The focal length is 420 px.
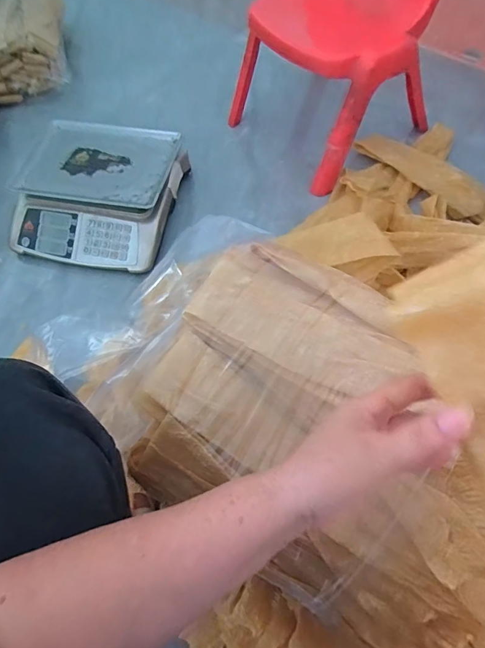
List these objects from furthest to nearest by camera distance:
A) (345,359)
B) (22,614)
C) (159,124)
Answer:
(159,124) → (345,359) → (22,614)

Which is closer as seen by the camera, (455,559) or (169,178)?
(455,559)

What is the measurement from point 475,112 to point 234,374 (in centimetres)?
107.2

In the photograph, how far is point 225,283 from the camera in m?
0.475

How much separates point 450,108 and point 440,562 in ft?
3.722

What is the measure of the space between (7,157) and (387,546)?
1.168m

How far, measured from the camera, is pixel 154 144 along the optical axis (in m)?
0.956

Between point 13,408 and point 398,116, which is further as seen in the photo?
point 398,116

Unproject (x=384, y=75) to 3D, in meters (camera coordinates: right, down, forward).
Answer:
(0.285, -0.500, 0.859)

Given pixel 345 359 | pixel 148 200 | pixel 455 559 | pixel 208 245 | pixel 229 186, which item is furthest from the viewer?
pixel 229 186

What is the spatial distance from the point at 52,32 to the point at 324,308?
1300 millimetres

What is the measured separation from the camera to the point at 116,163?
37.36 inches

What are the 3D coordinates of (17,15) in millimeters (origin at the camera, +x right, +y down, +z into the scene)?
(-602, -825, 1132)

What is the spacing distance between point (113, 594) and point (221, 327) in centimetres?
26.3

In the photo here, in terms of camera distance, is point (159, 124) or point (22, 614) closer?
point (22, 614)

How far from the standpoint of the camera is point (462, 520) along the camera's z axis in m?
0.379

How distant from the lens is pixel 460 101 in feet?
3.683

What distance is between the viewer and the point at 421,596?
0.382 meters

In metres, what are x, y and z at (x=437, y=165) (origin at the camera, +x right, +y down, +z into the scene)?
(0.447, -0.363, 0.981)

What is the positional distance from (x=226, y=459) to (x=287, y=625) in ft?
0.853

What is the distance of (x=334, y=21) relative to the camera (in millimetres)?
1012

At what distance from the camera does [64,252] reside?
924mm

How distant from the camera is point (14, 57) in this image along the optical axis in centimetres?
115.3
